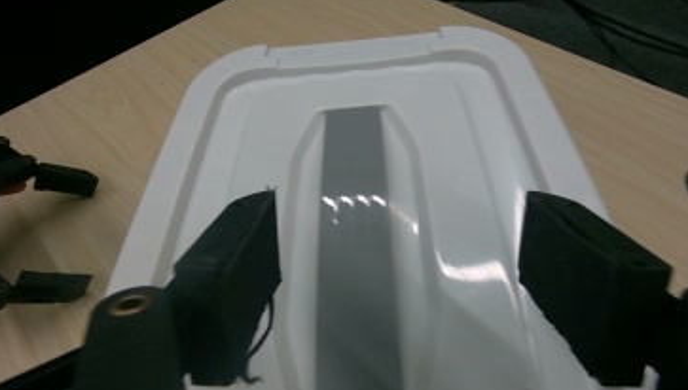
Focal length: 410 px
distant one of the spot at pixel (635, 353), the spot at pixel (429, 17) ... spot at pixel (429, 17)
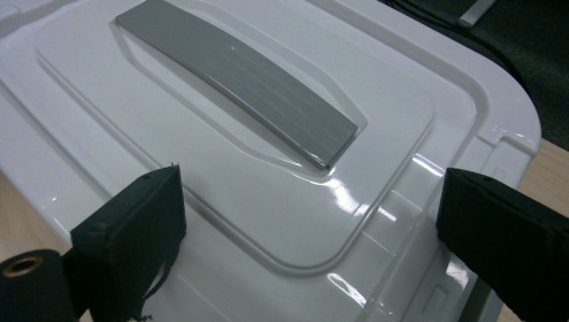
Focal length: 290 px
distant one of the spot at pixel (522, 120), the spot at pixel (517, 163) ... spot at pixel (522, 120)
